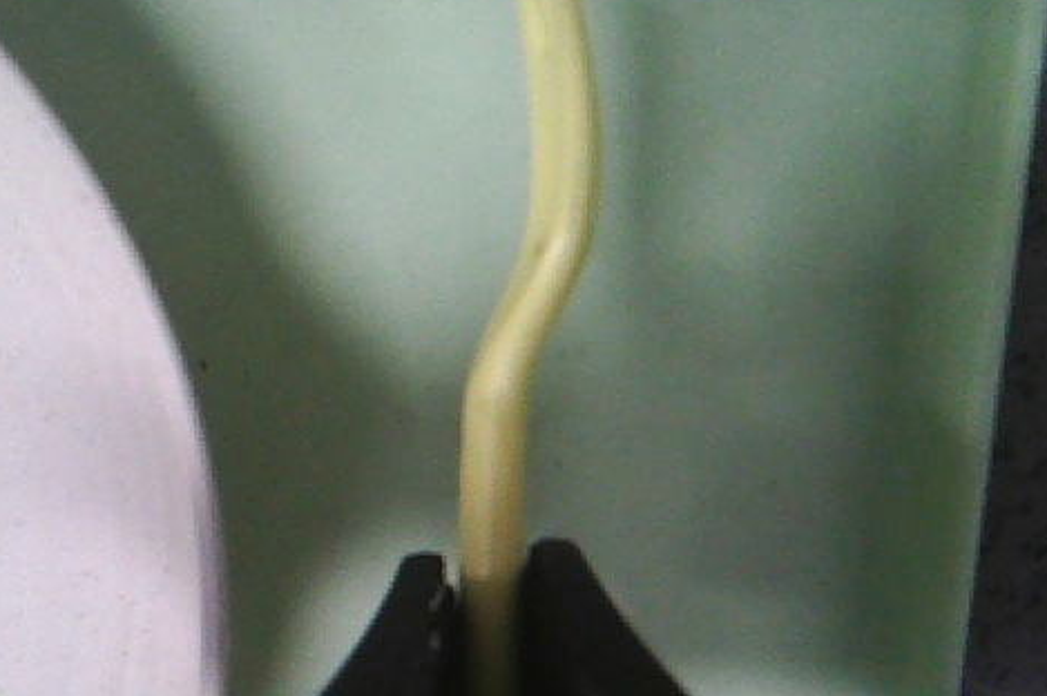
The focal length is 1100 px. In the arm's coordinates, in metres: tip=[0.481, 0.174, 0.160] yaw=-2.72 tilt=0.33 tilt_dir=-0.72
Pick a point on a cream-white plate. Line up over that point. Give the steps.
Cream-white plate: pixel (3, 627)
Where the gripper would land: (512, 635)
Gap right in the picture ≈ -0.074 m
Gap up in the picture ≈ -0.008 m
Picture right, in the arm's axes = (cos(yaw), sin(yaw)) = (cos(-2.72), sin(-2.72)) = (-0.912, -0.409)
Picture up, in the arm's axes = (-sin(yaw), cos(yaw)) = (0.409, -0.912)
Move = gap right · picture right + gap up · picture up = -0.074 · (-0.912, -0.409) + (-0.008) · (0.409, -0.912) = (0.064, 0.038) m
New position = tip + move = (0.481, 0.174) + (0.064, 0.038) = (0.545, 0.212) m
Distance to move = √(0.064² + 0.038²) = 0.074 m
Lined up before moving (within 0.02 m)? 0.074 ≥ 0.02, so no
